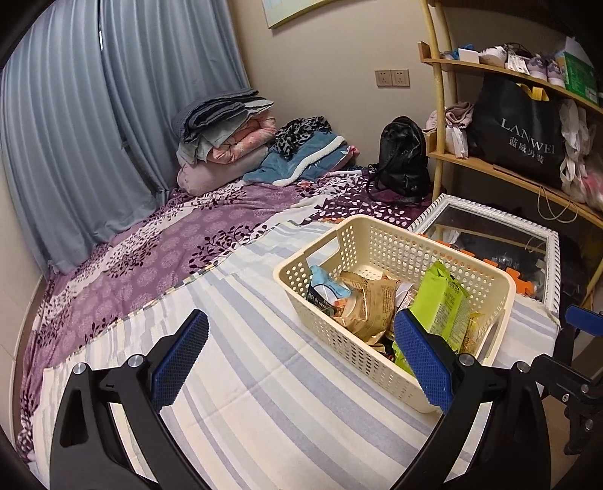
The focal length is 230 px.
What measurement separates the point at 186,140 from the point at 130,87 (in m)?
0.60

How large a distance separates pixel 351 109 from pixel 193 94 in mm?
1099

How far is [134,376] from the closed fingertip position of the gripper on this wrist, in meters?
0.10

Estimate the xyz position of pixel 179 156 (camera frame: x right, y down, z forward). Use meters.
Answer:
(-0.761, -0.580, 1.265)

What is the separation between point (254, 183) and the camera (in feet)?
3.96

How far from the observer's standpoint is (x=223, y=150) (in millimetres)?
1152

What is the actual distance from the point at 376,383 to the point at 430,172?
38.18 inches

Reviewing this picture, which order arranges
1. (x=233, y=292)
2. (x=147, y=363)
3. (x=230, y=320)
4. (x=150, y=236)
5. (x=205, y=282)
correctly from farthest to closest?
1. (x=150, y=236)
2. (x=205, y=282)
3. (x=233, y=292)
4. (x=230, y=320)
5. (x=147, y=363)

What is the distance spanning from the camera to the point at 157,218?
1137 millimetres

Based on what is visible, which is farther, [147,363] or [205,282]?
[205,282]

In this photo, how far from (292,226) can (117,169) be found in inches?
44.66

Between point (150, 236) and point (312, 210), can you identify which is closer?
point (312, 210)

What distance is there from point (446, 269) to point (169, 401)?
1.013ft

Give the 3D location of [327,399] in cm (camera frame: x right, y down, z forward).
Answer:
(3.7, 19.4, 24.7)

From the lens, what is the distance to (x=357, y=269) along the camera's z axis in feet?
1.40

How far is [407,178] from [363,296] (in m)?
0.70

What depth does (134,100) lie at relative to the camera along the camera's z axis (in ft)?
3.02

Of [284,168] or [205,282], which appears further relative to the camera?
[284,168]

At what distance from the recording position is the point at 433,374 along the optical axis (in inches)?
2.58

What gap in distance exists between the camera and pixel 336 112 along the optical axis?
1.11m

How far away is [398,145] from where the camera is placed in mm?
784

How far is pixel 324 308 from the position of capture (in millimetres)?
317

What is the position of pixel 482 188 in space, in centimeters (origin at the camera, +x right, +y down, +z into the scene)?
(77.2, -24.7, 72.7)

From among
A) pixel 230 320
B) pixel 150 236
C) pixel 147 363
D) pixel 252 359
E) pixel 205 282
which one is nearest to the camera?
pixel 147 363

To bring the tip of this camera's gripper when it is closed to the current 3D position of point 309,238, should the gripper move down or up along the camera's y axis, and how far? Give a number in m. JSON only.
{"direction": "up", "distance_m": 0.057}

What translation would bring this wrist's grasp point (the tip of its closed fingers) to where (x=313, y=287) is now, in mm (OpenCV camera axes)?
(22, 25, 203)

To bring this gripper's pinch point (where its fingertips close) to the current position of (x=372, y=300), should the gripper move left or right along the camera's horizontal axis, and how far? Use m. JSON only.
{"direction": "right", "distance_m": 0.084}
